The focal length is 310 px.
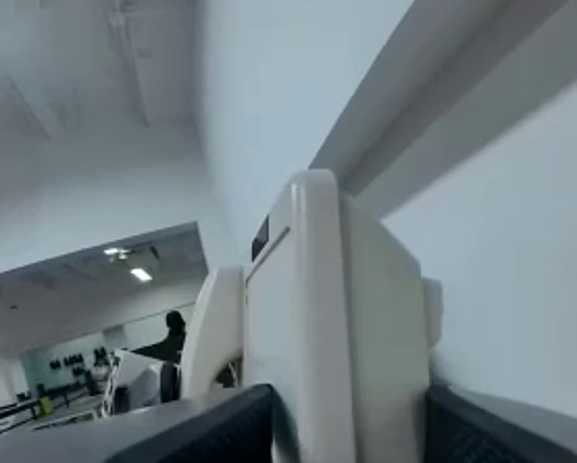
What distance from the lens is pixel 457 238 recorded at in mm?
555

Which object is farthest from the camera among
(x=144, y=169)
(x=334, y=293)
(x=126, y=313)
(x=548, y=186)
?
(x=126, y=313)

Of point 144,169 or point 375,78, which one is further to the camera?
point 144,169

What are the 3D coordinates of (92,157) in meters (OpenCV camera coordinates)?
(-2.018, -0.747, 3.042)

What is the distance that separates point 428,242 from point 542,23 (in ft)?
1.548

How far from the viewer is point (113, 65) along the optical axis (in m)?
2.491

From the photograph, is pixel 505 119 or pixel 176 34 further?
pixel 176 34

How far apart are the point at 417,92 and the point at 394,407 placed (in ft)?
1.958

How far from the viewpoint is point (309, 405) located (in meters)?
0.075

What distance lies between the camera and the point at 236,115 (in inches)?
55.08

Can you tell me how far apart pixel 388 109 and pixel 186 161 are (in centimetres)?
305.7

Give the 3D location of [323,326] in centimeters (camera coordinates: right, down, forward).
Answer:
(0.9, 2.5, 8.0)

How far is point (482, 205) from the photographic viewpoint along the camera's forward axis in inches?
18.88

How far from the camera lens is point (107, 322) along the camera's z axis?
247.38 inches

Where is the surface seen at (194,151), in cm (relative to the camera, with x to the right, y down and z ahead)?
(-102.2, -85.9, 337.7)

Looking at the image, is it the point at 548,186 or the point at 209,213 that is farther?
the point at 209,213

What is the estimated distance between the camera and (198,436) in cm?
6.5

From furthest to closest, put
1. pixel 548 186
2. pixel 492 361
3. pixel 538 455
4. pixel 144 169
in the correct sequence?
1. pixel 144 169
2. pixel 492 361
3. pixel 548 186
4. pixel 538 455

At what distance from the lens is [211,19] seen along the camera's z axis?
1.531 meters

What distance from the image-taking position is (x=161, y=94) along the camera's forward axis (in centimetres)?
287.5

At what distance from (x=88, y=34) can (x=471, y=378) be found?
3082mm

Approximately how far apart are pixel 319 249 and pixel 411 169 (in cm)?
62.7

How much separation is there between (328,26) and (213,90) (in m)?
1.525
